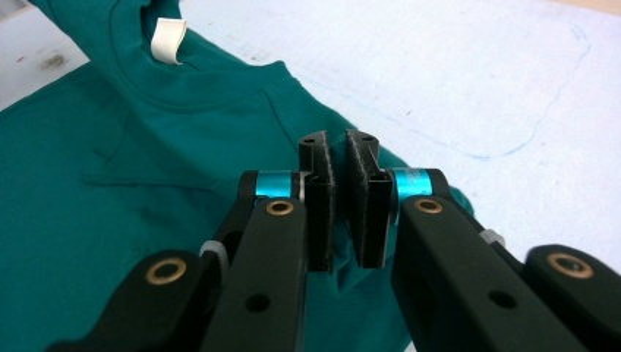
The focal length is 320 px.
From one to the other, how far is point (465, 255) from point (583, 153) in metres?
0.197

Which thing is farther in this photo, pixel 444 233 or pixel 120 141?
pixel 120 141

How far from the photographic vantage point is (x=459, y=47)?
267 mm

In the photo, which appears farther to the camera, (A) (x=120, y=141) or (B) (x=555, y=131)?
(A) (x=120, y=141)

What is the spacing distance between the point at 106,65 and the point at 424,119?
0.211 meters

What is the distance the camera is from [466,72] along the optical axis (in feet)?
0.817

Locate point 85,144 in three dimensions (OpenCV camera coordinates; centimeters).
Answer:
(-18.3, -2.6, 25.8)

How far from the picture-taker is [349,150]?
0.359 feet

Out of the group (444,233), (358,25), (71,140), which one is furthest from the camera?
(358,25)

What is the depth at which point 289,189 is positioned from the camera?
0.298 ft

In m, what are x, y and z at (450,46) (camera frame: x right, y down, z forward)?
(0.120, -0.111, 0.270)

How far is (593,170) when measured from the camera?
188mm

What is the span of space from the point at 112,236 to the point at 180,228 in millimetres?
48

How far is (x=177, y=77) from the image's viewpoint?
182 millimetres

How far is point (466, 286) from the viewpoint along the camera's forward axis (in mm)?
54

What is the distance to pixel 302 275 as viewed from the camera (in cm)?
5.7

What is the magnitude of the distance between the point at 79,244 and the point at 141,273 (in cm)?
19.4

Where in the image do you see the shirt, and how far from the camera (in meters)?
[110, 191], 0.227 meters
